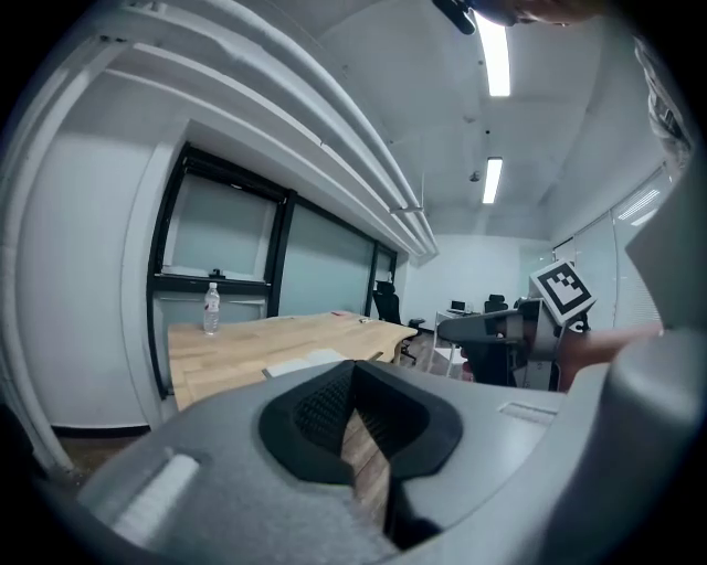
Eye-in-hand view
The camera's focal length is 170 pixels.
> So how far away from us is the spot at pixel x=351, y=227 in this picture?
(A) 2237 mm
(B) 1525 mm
(A) 2237 mm
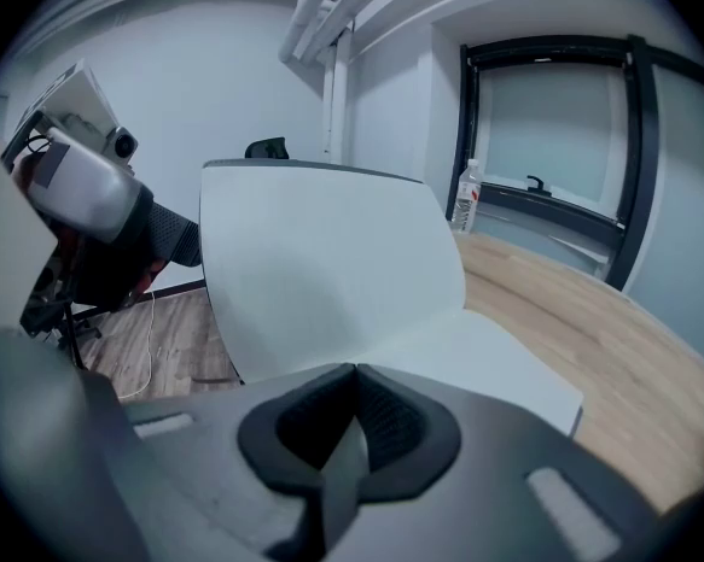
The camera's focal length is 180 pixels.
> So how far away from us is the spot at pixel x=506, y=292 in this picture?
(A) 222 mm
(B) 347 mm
(A) 222 mm
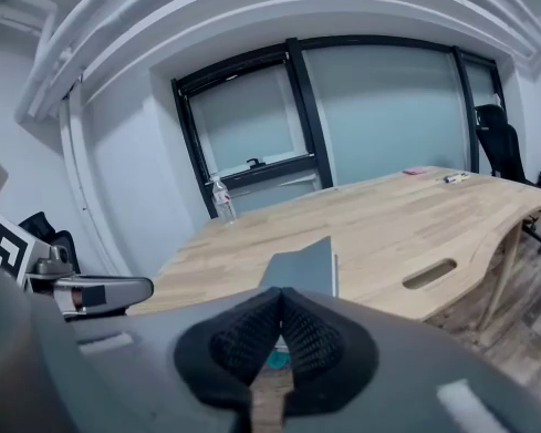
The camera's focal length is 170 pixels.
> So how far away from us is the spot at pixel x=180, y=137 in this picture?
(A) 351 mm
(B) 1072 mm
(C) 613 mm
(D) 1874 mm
(B) 1072 mm
